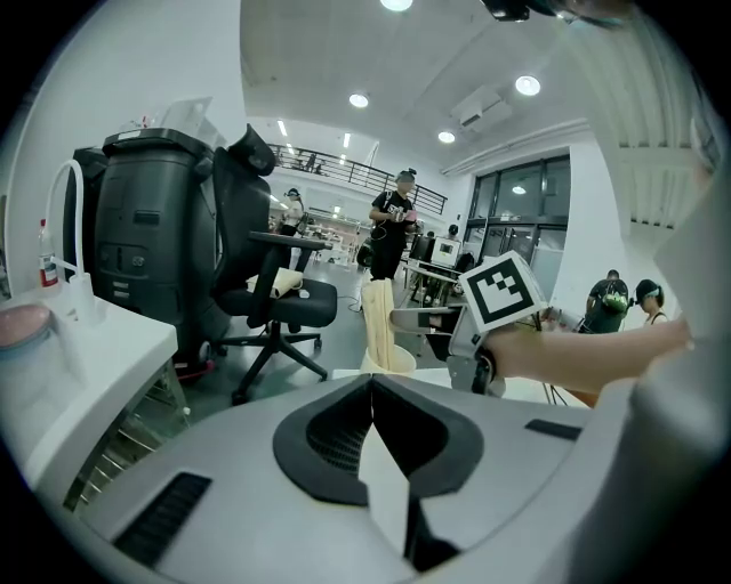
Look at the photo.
Please compare the point at (x=339, y=187) and the point at (x=270, y=243) and say which is nearer to the camera.
the point at (x=270, y=243)
The black office chair at (x=274, y=309) closer than the point at (x=287, y=179)? (Y/N)
Y
I'd like the distance from the camera to the point at (x=361, y=338).
approximately 140 cm
the depth at the point at (x=337, y=327)?
approximately 149 cm
Between the black office chair at (x=274, y=309) and the point at (x=339, y=187), what's the distance?
approximately 510 cm
Report the depth value at the point at (x=393, y=146).
approximately 465 cm
Depth to the point at (x=411, y=159), please.
approximately 486 cm
Distance, the point at (x=337, y=327) to the point at (x=287, y=179)?
approximately 487 cm
